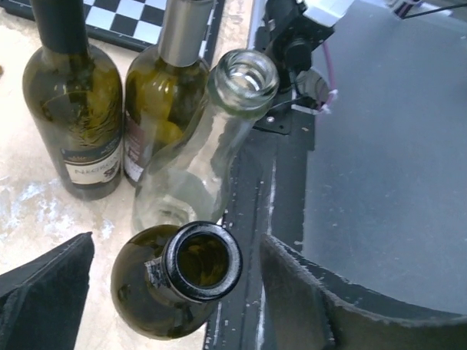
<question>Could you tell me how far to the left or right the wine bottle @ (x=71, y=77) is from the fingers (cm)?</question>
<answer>Left 7.3 centimetres.</answer>
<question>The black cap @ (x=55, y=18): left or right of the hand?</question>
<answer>Left.</answer>
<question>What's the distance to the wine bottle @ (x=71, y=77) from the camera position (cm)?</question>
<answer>22.0 centimetres.</answer>
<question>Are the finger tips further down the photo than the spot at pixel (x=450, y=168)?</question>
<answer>Yes.</answer>
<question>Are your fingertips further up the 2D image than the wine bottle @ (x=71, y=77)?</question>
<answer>No.</answer>
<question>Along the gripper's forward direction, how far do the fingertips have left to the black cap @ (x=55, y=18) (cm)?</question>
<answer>10.7 centimetres.</answer>
